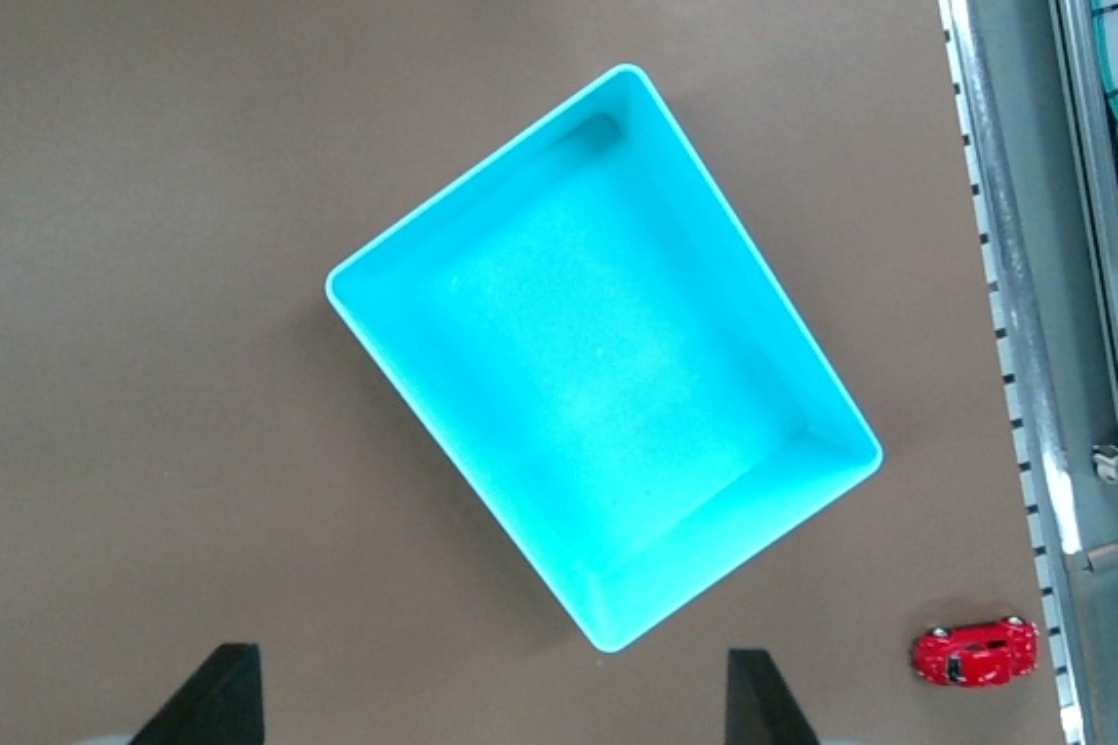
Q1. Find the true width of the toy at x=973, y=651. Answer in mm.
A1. 49

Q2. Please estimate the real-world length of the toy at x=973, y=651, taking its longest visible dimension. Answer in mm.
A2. 105

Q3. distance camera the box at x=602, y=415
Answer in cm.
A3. 62.5

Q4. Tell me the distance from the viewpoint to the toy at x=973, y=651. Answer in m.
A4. 0.659

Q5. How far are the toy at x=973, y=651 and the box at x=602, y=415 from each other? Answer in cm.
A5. 37.3

